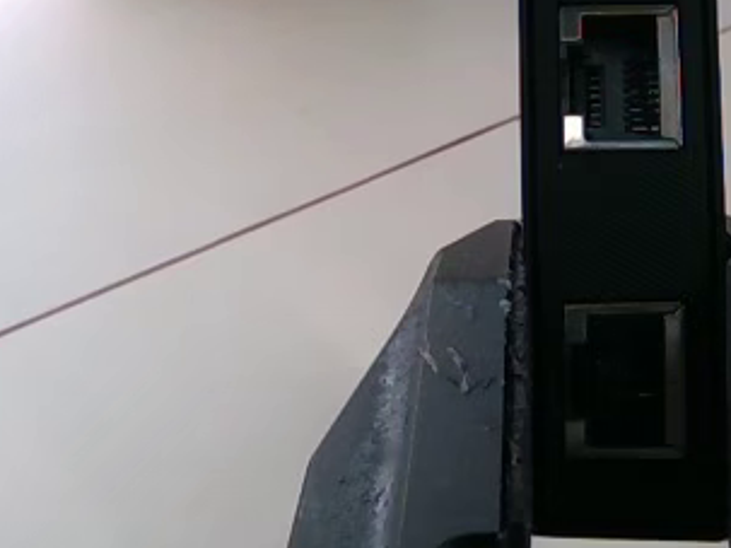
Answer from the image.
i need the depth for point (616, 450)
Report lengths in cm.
8.0cm
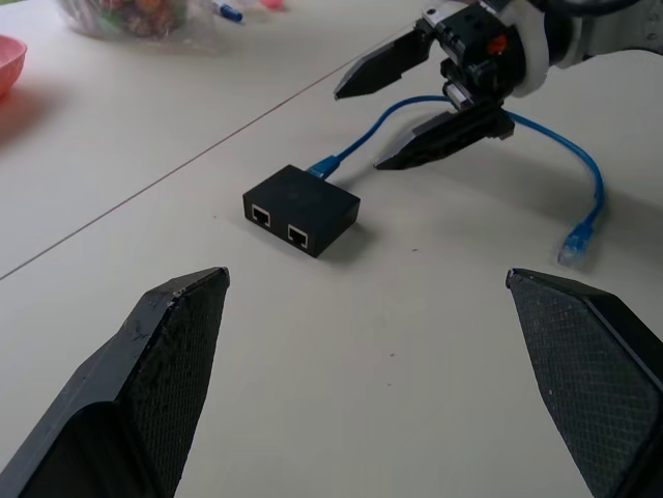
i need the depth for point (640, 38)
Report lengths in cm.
23.2cm
